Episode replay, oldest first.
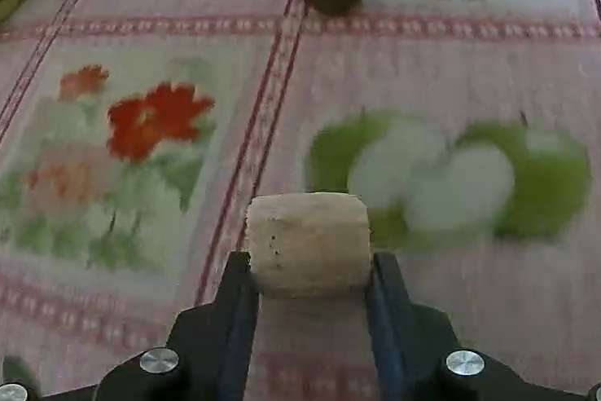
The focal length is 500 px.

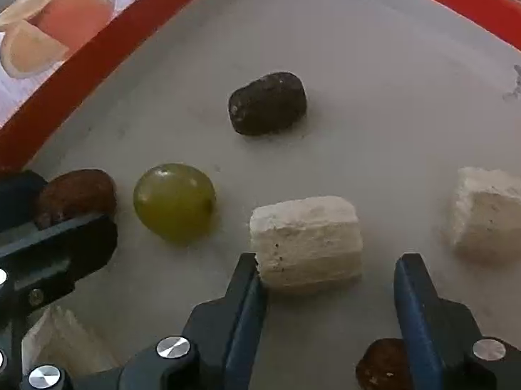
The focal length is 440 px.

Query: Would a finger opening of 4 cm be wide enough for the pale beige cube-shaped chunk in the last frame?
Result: Yep
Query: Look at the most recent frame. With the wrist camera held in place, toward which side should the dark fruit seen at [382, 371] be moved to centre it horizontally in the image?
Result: Left
